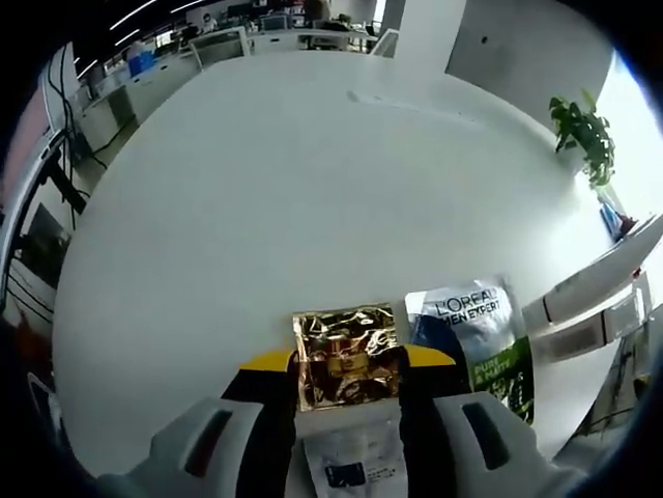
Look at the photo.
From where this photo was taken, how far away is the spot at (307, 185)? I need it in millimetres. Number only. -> 190
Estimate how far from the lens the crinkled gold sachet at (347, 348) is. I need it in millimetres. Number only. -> 116
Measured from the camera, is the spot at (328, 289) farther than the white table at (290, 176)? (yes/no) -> no
